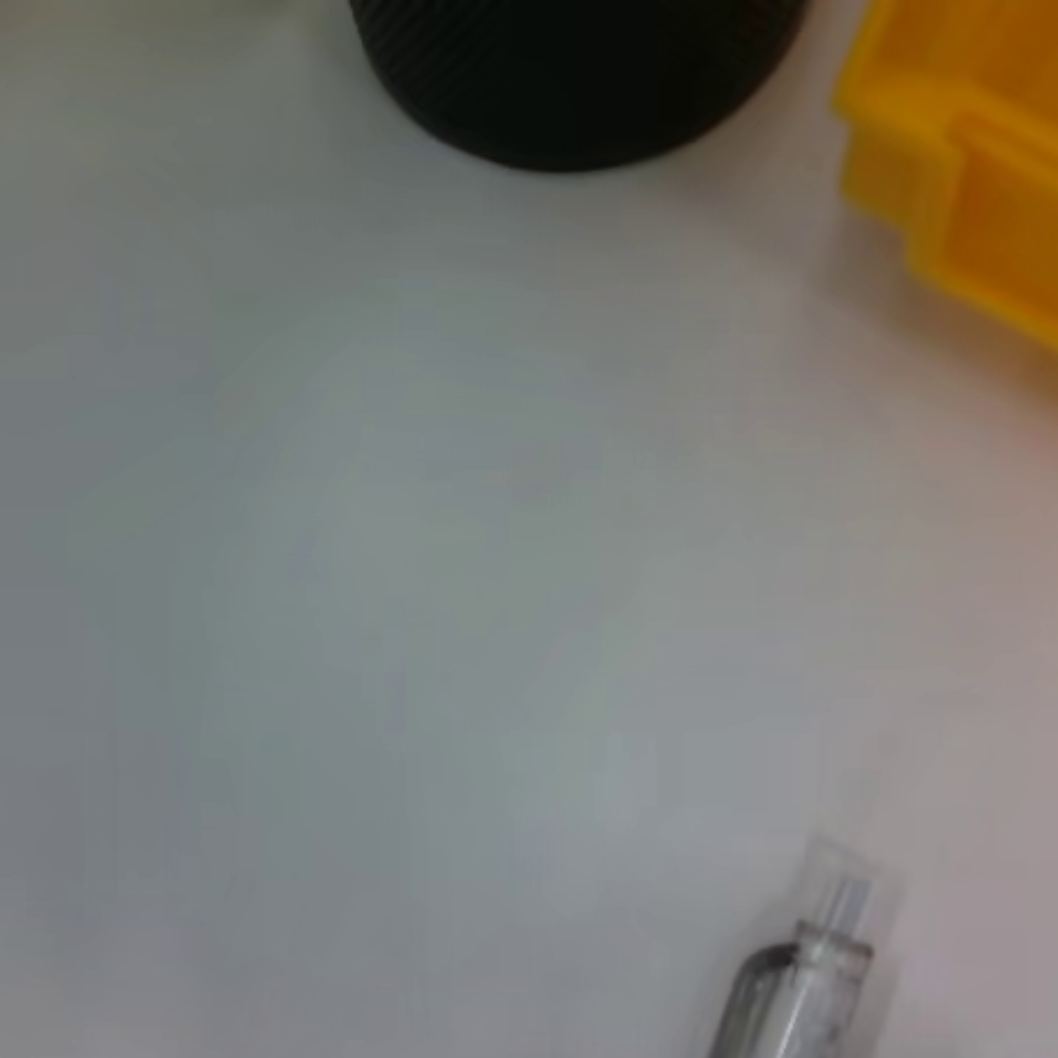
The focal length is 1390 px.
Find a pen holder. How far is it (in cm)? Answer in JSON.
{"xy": [570, 77], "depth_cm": 20.8}
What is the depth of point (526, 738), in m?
0.22
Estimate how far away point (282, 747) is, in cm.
22.3
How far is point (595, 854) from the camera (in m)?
0.21
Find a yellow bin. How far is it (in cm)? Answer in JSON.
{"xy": [985, 180], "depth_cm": 16.8}
